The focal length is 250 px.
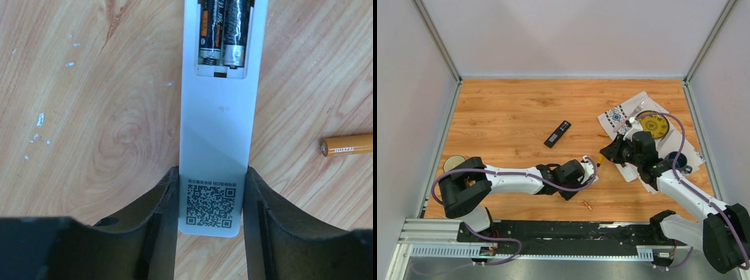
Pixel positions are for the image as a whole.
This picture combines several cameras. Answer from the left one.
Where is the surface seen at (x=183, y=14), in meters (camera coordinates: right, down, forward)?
(-0.001, -0.063, 0.127)

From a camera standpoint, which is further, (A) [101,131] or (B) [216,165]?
(A) [101,131]

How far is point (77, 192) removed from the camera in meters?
0.166

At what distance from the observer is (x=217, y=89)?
0.379 ft

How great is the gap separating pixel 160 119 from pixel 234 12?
0.222ft

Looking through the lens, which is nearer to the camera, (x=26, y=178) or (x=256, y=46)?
(x=256, y=46)

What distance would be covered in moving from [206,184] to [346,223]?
0.100 meters

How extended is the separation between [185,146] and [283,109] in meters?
0.058

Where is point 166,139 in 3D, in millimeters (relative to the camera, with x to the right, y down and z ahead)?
(-11, 0, 148)

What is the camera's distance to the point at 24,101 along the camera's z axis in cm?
15.1

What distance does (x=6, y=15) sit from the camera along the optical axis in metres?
0.138

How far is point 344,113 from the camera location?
0.131 m

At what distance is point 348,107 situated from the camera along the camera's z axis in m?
0.130

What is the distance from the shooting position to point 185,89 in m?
0.118

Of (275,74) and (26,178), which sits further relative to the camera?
(26,178)

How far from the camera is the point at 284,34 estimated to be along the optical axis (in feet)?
0.404

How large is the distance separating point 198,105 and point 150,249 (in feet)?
0.230
